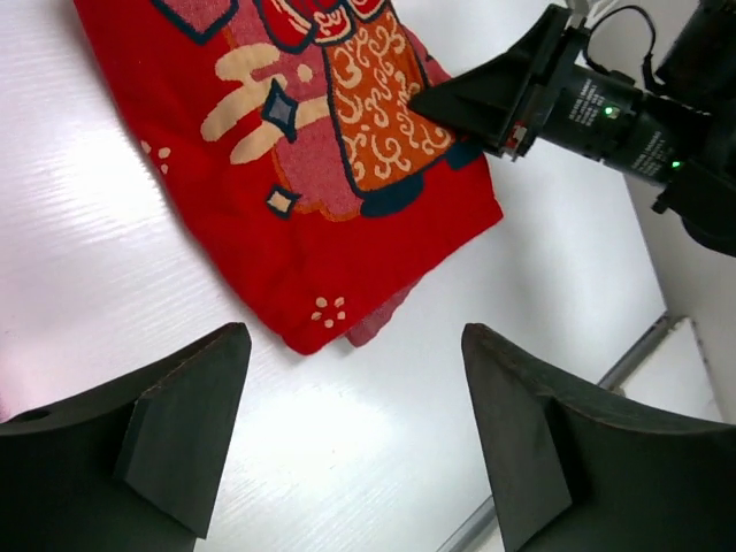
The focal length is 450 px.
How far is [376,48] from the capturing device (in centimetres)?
33.5

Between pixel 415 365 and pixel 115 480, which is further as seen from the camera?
pixel 415 365

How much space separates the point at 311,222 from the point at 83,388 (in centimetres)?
16.4

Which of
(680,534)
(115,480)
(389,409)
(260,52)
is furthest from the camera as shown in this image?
(389,409)

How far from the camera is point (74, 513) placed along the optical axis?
66 mm

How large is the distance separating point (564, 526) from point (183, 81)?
286mm

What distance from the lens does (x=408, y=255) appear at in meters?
0.332

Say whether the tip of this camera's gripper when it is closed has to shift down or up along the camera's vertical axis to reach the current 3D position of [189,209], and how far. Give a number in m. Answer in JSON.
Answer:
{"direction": "up", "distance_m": 0.062}

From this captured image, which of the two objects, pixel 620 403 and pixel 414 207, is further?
pixel 414 207

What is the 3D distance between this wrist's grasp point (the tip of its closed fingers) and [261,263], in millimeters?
157

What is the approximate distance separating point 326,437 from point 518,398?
0.828ft

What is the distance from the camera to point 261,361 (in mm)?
305

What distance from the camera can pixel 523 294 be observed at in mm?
448

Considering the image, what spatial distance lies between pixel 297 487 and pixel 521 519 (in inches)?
9.72

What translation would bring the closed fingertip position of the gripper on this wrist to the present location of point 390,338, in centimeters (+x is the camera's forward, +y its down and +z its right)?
(21.1, 2.9, 2.1)

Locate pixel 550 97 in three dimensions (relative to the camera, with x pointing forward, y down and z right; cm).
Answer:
(30.1, -12.5, 12.1)

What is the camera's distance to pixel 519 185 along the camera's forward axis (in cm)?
46.0

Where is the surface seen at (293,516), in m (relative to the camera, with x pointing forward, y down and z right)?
(0.306, 0.160, -0.053)

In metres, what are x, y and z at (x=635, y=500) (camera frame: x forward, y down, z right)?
(0.056, 0.028, 0.034)

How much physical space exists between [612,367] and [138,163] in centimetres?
51.6

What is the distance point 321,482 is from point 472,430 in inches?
5.79

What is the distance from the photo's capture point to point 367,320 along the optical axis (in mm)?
322

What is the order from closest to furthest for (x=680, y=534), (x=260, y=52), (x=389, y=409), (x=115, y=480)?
1. (x=680, y=534)
2. (x=115, y=480)
3. (x=260, y=52)
4. (x=389, y=409)

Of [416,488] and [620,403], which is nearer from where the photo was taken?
[620,403]

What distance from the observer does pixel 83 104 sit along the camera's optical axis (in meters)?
0.264

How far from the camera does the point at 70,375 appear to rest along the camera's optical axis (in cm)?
24.7

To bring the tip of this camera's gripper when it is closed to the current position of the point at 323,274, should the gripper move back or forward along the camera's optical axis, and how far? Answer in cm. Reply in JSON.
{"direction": "forward", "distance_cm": 15.2}
